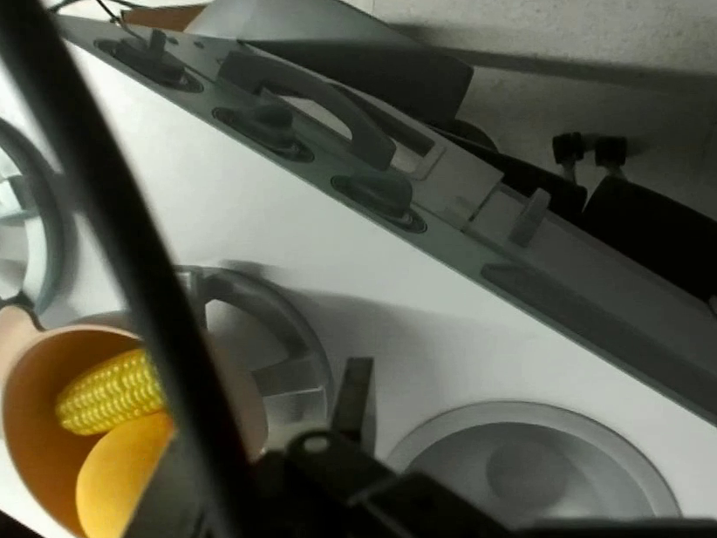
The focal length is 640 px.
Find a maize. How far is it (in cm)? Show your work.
Pixel: (107, 392)
Endpoints: (97, 366), (117, 424)
Span in the image = sqrt((117 - 97)^2 + (424 - 366)^2) = 61 px
Real span: about 2.9 cm
Depth = focal length * real span / span in the image = 640 * 2.9 / 61 = 30.4 cm
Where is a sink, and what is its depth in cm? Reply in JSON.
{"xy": [534, 475], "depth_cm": 35.7}
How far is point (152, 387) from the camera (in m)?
0.285
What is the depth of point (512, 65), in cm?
110.9
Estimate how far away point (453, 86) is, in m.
0.510
